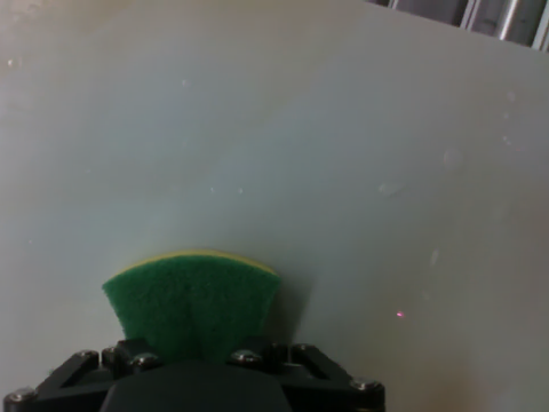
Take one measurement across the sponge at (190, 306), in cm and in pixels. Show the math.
True size ≈ 5.6 cm
Edges: (112, 306), (269, 306)
Size in the image = 269 - 112 = 157 px
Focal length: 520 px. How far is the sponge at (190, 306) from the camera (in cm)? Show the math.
Distance from the camera = focal length * true size / size in the image = 520 * 5.6 / 157 = 18.5 cm
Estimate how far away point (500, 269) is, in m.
0.264
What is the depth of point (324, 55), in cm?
25.9
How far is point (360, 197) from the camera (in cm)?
26.2
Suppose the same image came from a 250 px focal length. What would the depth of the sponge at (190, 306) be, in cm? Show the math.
Distance from the camera = focal length * true size / size in the image = 250 * 5.6 / 157 = 8.9 cm
